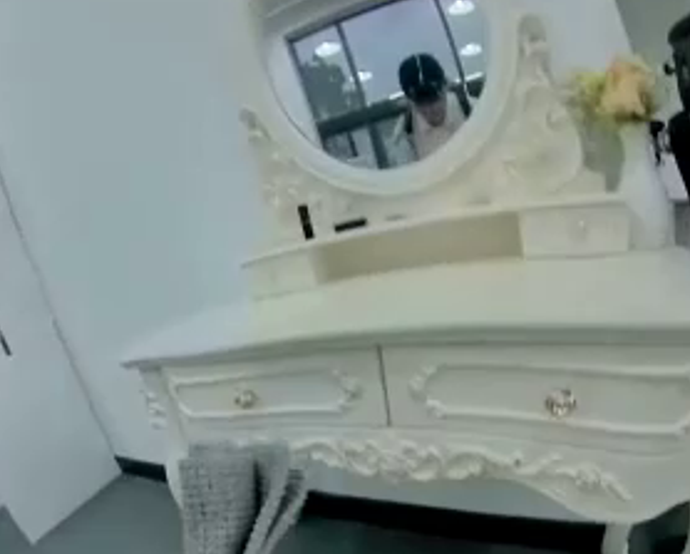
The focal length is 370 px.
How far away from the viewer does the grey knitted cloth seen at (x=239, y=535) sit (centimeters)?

8.0 cm.

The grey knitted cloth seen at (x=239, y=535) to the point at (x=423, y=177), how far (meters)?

0.765 m.

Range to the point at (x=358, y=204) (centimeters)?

82.6 cm.

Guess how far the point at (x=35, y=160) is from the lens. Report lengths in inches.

44.6 in.

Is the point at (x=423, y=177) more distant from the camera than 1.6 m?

No.

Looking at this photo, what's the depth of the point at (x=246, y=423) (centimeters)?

53.6 cm.

